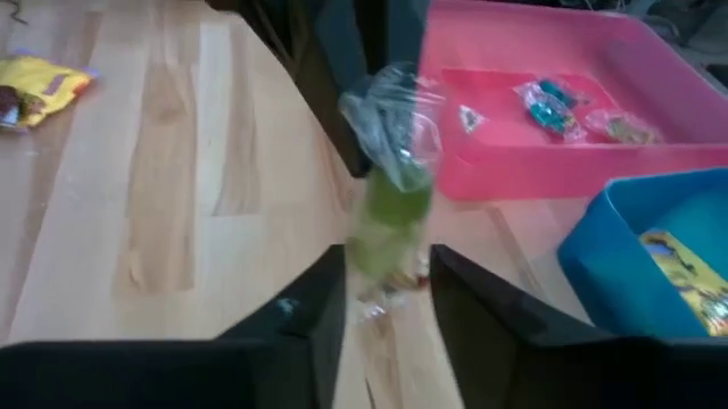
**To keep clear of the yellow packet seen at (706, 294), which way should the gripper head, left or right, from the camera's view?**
Left.

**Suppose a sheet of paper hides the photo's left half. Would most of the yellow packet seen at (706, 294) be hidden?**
No.

